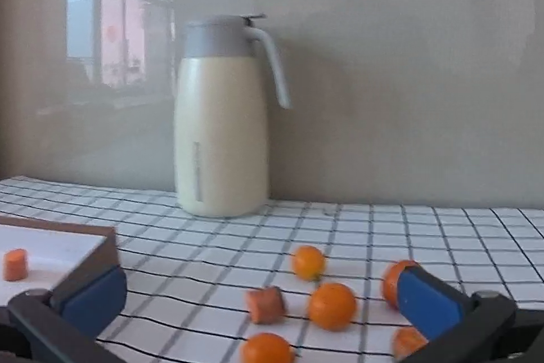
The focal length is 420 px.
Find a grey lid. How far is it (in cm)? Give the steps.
Location: (217, 39)
Endpoints: (184, 37), (247, 35)
Apparent size = √((247 - 184)² + (37 - 35)²) = 63 px
Real size ≈ 8.6 cm
Depth = focal length × real size / apparent size = 420 × 8.6 / 63 = 57.3 cm
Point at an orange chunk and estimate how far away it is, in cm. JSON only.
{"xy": [15, 264], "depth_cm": 36.2}
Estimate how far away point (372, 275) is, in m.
0.404
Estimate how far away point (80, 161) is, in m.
0.754
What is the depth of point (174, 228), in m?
0.534
